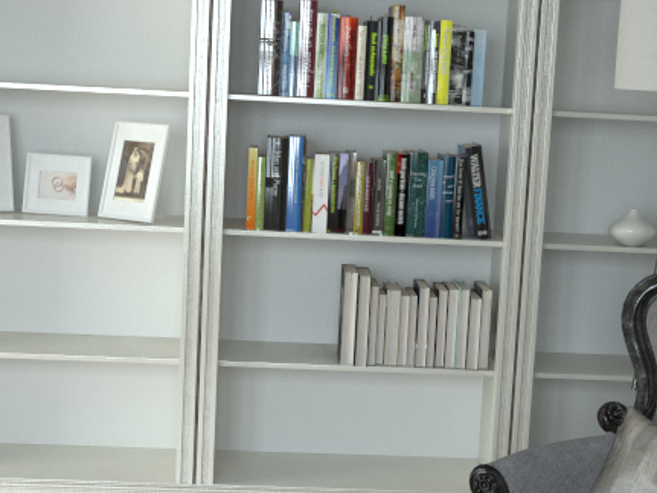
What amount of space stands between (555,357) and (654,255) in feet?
1.60

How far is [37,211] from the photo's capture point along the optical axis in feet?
14.0

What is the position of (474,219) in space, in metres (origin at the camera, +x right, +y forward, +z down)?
(0.45, 4.17, -0.08)

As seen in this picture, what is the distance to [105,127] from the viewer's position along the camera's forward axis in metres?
4.39

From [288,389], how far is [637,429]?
1.52 metres

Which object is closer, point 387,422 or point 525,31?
point 525,31

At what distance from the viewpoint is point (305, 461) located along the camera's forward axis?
4.46m

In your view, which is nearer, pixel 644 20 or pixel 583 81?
pixel 644 20

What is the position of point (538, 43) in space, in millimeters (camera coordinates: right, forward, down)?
(631, 4039, -607)

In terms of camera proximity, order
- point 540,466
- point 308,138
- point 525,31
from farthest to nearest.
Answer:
point 308,138
point 525,31
point 540,466

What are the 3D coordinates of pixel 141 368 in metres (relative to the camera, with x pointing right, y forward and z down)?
(-0.62, 4.50, 0.40)

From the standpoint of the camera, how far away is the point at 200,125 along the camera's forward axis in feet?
13.2

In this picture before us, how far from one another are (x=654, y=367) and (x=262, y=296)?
58.2 inches

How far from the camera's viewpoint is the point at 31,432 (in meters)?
4.51

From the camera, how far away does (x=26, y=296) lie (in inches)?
175

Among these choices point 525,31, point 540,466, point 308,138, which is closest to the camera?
point 540,466

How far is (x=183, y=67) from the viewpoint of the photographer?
14.4 feet

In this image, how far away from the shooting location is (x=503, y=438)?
418 centimetres

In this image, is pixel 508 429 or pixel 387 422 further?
pixel 387 422

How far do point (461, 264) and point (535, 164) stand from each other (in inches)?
21.8

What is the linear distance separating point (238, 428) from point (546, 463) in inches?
59.5

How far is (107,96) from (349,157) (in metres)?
0.84

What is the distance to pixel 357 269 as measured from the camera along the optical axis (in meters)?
4.31
